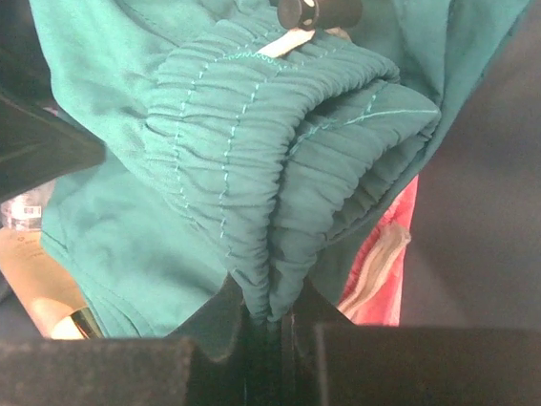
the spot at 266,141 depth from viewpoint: 3.7 inches
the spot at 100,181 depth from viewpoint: 10.4 inches
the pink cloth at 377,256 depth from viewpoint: 8.0 inches
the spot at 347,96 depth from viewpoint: 4.3 inches
